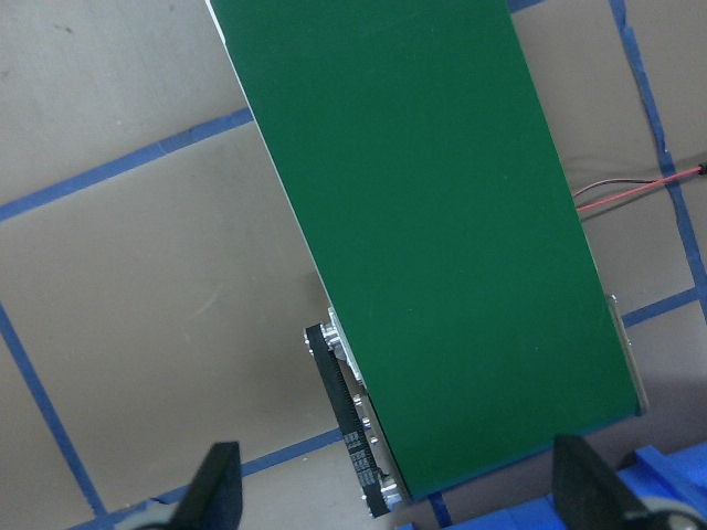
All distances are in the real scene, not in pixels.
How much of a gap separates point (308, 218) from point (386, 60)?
9.5 cm

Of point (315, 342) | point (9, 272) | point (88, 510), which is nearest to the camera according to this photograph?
point (315, 342)

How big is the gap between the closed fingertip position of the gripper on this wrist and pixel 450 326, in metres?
0.148

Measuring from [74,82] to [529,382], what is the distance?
1.157 feet

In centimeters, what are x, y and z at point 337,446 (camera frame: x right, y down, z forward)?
(-1.4, 13.6, 38.5)

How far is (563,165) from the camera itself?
0.359m

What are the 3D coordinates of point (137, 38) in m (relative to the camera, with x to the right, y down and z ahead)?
(-0.145, -0.151, 0.341)

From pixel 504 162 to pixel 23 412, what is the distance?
37.7 centimetres

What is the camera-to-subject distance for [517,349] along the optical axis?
304 millimetres

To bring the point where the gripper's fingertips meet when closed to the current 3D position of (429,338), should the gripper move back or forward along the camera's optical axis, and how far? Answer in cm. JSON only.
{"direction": "forward", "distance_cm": 14.0}

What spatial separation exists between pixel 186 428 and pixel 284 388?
0.261ft

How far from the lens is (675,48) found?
13.75 inches

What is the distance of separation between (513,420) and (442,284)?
0.095 m

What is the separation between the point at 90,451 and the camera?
14.98 inches

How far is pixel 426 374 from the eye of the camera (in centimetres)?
30.3

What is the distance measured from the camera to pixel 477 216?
0.955 ft

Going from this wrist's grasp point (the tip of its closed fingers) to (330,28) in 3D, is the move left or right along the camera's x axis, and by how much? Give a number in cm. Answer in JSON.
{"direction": "left", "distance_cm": 2.5}

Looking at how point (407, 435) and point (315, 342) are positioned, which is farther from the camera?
point (315, 342)

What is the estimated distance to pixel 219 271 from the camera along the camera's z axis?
0.364 m

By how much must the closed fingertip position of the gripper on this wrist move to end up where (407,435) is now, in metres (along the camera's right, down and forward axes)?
(0.019, 0.045, 0.148)

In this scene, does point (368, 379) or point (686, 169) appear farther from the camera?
point (686, 169)

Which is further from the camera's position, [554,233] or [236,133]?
[236,133]

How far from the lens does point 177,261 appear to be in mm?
362

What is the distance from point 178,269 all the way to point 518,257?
229mm

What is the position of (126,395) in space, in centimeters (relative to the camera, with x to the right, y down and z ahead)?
(-16.8, 9.6, 37.5)

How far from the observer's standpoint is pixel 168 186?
0.355m

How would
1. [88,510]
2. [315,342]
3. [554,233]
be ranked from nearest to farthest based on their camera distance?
[554,233] < [315,342] < [88,510]
